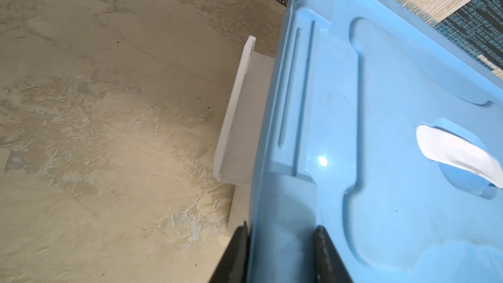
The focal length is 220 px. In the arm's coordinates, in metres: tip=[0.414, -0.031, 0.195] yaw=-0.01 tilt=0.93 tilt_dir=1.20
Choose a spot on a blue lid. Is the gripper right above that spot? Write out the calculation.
Blue lid: at (445, 243)
Going straight down, the gripper lands at: (280, 241)
Offset right in the image ≈ 0.114 m
Offset up in the image ≈ -0.007 m
Image right, in the arm's axes = (cos(yaw), sin(yaw)) = (cos(-0.01), sin(-0.01)) = (1.000, -0.010)
Image up, in the arm's axes = (-sin(yaw), cos(yaw)) = (0.010, 1.000)
Move = offset right × image right + offset up × image up = 0.114 × (1.000, -0.010) + (-0.007) × (0.010, 1.000) = (0.114, -0.008) m
New position = tip + move = (0.414, -0.031) + (0.114, -0.008) = (0.528, -0.039) m
Distance to move = √(0.114² + (-0.008)²) = 0.114 m
Lined up (within 0.02 m)? 0.114 ≥ 0.02, so no
